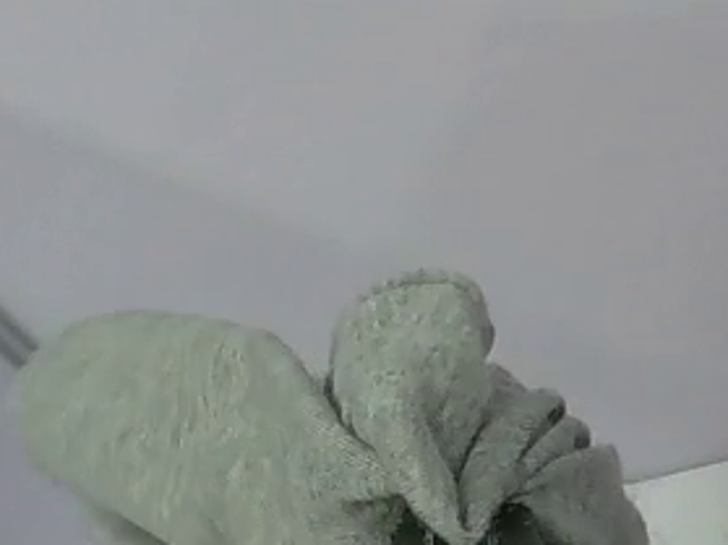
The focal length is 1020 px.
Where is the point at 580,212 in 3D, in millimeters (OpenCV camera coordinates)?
(179, -49, 833)

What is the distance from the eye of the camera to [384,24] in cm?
78.0

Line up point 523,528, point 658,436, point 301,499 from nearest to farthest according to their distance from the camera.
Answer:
point 523,528
point 301,499
point 658,436

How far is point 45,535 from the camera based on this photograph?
109.5 cm

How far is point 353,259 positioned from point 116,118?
23.4 centimetres

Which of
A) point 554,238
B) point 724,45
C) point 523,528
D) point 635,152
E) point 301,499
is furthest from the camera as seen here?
point 554,238

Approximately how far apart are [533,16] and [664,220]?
0.199 m

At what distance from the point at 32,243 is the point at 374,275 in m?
0.346

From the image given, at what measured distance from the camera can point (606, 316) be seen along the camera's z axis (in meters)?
0.892

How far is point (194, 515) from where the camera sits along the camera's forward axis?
14.7 cm

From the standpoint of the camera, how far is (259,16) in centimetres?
80.7

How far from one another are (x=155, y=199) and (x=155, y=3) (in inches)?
7.60

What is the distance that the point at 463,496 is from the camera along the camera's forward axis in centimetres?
12.7

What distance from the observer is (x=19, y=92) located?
3.022 feet

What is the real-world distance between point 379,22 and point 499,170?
0.151m

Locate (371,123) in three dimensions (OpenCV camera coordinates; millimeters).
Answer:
(8, -119, 839)

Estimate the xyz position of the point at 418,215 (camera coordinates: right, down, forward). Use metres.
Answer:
(0.048, -0.048, 0.882)

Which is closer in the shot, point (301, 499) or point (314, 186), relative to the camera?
point (301, 499)

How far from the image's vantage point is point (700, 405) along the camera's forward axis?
928mm

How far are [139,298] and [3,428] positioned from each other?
214 millimetres

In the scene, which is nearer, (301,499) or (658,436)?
(301,499)

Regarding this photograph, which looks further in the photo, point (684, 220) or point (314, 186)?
point (314, 186)

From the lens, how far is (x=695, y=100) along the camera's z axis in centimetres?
74.3
